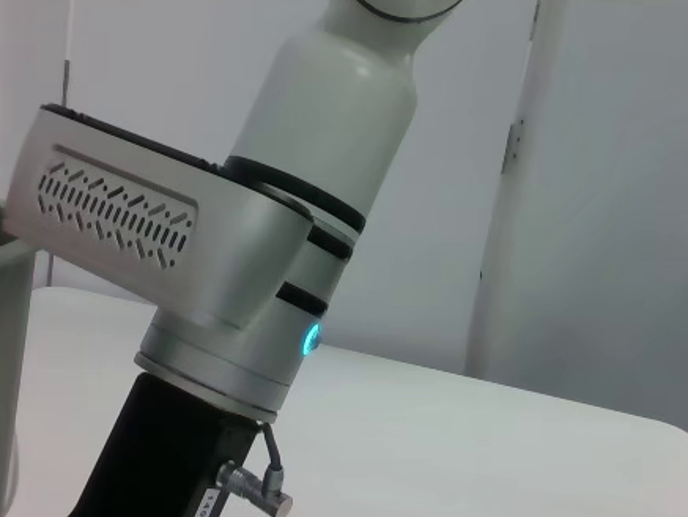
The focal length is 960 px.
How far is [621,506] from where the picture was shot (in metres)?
0.629

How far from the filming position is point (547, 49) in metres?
0.795

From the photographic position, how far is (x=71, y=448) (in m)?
0.586

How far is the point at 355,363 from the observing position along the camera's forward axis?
80.0 centimetres

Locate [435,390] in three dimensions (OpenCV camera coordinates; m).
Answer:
(0.073, 0.106, 0.770)

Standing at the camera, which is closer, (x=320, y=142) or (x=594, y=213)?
(x=320, y=142)

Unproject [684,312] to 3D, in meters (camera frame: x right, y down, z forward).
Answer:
(0.302, 0.048, 0.863)

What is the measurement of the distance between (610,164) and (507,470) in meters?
0.305

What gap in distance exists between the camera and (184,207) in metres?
0.281

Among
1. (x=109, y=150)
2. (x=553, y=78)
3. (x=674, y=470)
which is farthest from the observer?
(x=553, y=78)

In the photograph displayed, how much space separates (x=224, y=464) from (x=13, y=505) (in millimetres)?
260

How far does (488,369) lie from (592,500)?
0.242 meters

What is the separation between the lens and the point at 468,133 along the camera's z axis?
2.661ft

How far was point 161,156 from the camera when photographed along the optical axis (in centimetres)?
28.5

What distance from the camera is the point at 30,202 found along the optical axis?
0.297m

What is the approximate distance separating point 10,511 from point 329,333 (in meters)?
0.388

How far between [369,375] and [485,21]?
12.00 inches

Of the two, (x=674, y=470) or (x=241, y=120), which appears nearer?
(x=674, y=470)

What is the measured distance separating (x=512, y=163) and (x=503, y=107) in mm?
47

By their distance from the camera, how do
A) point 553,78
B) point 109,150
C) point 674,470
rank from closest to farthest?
point 109,150, point 674,470, point 553,78

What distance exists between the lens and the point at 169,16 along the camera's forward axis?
32.07 inches

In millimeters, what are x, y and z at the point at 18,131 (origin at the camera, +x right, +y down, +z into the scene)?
(-268, -105, 791)
